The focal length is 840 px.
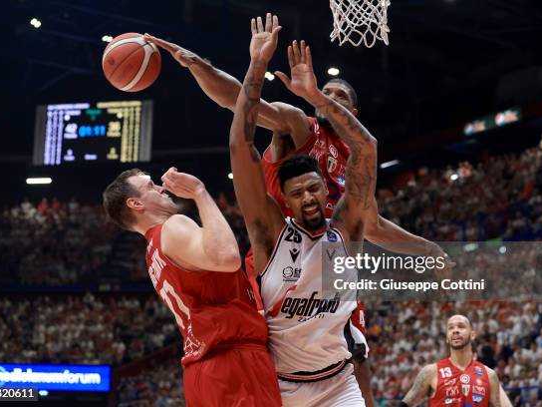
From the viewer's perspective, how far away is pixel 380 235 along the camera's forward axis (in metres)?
5.07

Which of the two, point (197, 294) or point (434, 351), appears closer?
point (197, 294)

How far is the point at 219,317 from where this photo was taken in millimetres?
3563

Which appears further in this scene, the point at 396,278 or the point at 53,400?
the point at 53,400

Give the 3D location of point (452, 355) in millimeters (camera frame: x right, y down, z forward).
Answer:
(1731, 1446, 7961)

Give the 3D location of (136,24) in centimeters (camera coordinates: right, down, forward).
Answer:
(-268, -357, 1669)

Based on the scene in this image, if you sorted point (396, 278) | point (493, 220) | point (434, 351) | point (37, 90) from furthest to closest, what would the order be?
point (37, 90) > point (493, 220) > point (434, 351) > point (396, 278)

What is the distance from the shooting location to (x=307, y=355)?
12.2 ft

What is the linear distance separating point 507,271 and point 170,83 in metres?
11.5

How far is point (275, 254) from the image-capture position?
3697 millimetres

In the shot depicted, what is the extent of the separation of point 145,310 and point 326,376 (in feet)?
52.6

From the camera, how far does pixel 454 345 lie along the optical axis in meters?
7.78

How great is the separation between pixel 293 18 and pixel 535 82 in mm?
5341

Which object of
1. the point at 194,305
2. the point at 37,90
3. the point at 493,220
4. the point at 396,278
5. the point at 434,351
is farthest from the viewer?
the point at 37,90

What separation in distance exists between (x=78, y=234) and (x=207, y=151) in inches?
158

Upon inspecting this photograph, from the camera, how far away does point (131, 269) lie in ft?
66.6

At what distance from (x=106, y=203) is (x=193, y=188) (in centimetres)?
58

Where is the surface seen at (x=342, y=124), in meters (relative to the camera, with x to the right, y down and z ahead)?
(0.33, -0.37, 3.88)

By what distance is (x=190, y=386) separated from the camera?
11.7ft

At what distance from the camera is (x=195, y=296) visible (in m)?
3.63

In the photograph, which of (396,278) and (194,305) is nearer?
(194,305)

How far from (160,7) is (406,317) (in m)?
7.72

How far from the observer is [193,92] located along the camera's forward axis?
21210mm
